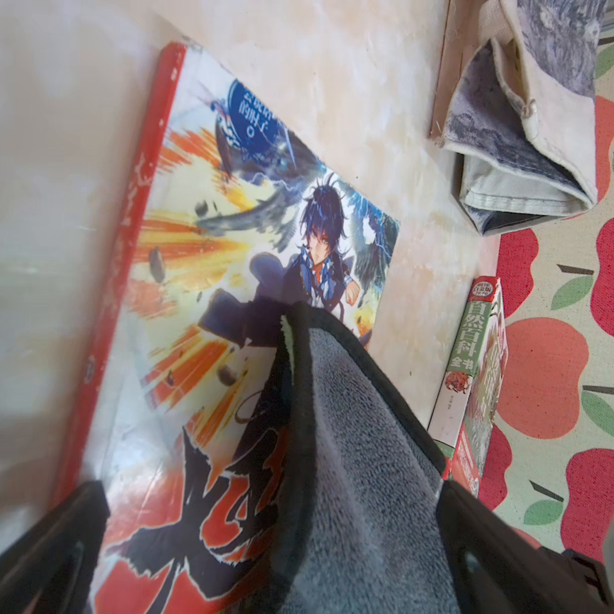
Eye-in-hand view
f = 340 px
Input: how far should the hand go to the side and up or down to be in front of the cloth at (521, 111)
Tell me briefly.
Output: Approximately 6.7 inches to the right and 3.6 inches up.
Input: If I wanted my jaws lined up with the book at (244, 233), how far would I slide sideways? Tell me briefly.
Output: Around 0.4 inches to the left.
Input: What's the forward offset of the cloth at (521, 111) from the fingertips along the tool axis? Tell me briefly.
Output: 7.9 inches ahead.
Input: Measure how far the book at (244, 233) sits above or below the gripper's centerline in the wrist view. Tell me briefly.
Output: Just 2.0 inches up.
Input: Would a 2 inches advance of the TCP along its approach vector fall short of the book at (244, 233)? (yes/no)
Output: yes
